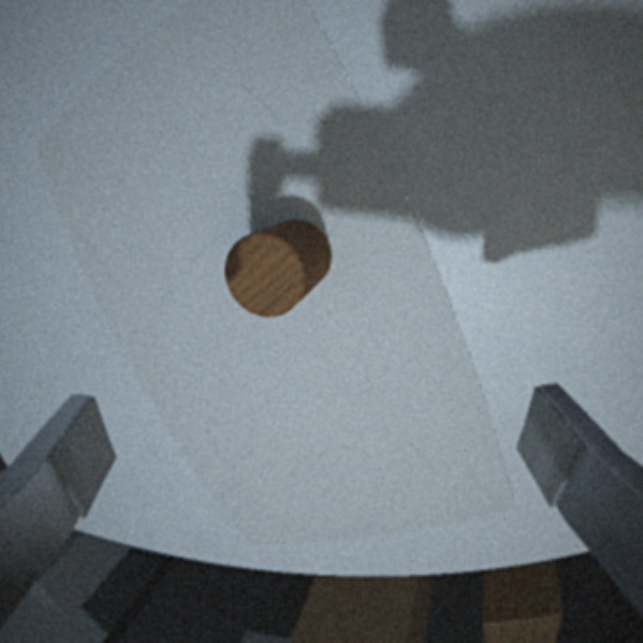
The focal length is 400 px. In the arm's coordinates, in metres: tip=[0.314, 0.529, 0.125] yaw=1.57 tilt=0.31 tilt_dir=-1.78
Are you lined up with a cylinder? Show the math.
Cylinder: at (277, 266)
Spot straight below the gripper: (383, 290)
Error right in the image: about -0.038 m
Error up in the image: about 0.021 m
Image right, in the arm's axes = (cos(yaw), sin(yaw)) = (cos(1.57), sin(1.57)) = (0.001, 1.000)
Image up, in the arm's axes = (-sin(yaw), cos(yaw)) = (-1.000, 0.001)
Move = error right * image right + error up * image up = -0.038 * (0.001, 1.000) + 0.021 * (-1.000, 0.001) = (-0.021, -0.038) m
Target = tip + move = (0.314, 0.529) + (-0.021, -0.038) = (0.293, 0.491) m
Length of the move = sqrt((-0.021)^2 + (-0.038)^2) = 0.043 m
Lined up (within 0.02 m)? 0.043 >= 0.02, so no
